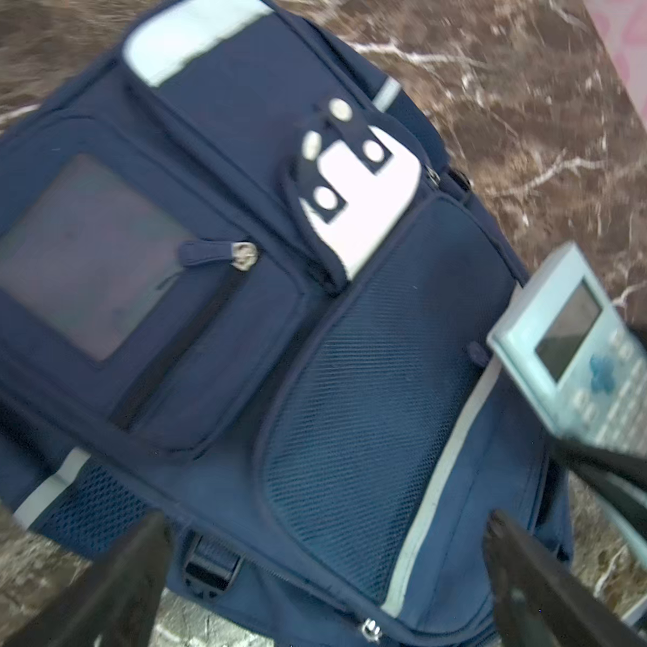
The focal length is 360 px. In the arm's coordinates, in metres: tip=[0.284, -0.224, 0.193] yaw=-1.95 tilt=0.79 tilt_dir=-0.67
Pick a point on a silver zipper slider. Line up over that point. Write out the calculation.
Silver zipper slider: at (370, 625)
Where the gripper would land: (273, 490)
Gap right in the picture: about 0.049 m
Gap up in the picture: about -0.059 m
Picture right, in the arm's axes = (cos(yaw), sin(yaw)) = (cos(-1.95), sin(-1.95)) = (-0.370, -0.929)
Picture up, in the arm's axes = (-sin(yaw), cos(yaw)) = (0.929, -0.370)
Move = gap right * picture right + gap up * picture up = 0.049 * (-0.370, -0.929) + (-0.059) * (0.929, -0.370) = (-0.073, -0.024) m
New position = tip + move = (0.284, -0.224) + (-0.073, -0.024) = (0.211, -0.248) m
Length of the move = sqrt((-0.073)^2 + (-0.024)^2) = 0.077 m
Lined up before the move (within 0.02 m)? 0.077 >= 0.02, so no
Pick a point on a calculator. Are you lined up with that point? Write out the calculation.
Calculator: at (582, 369)
Where the gripper would land: (273, 490)
Gap right in the picture: about 0.156 m
Gap up in the picture: about 0.052 m
Picture right, in the arm's axes = (cos(yaw), sin(yaw)) = (cos(-1.95), sin(-1.95)) = (-0.370, -0.929)
Picture up, in the arm's axes = (-sin(yaw), cos(yaw)) = (0.929, -0.370)
Move = gap right * picture right + gap up * picture up = 0.156 * (-0.370, -0.929) + 0.052 * (0.929, -0.370) = (-0.009, -0.164) m
New position = tip + move = (0.284, -0.224) + (-0.009, -0.164) = (0.275, -0.388) m
Length of the move = sqrt((-0.009)^2 + (-0.164)^2) = 0.164 m
Lined up (within 0.02 m)? 0.164 >= 0.02, so no
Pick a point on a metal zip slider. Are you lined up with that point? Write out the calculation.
Metal zip slider: at (198, 252)
Where the gripper would land: (273, 490)
Gap right in the picture: about -0.042 m
Gap up in the picture: about 0.111 m
Picture right, in the arm's axes = (cos(yaw), sin(yaw)) = (cos(-1.95), sin(-1.95)) = (-0.370, -0.929)
Picture up, in the arm's axes = (-sin(yaw), cos(yaw)) = (0.929, -0.370)
Move = gap right * picture right + gap up * picture up = -0.042 * (-0.370, -0.929) + 0.111 * (0.929, -0.370) = (0.119, -0.002) m
New position = tip + move = (0.284, -0.224) + (0.119, -0.002) = (0.403, -0.226) m
Length of the move = sqrt(0.119^2 + (-0.002)^2) = 0.119 m
Lined up (within 0.02 m)? 0.119 >= 0.02, so no
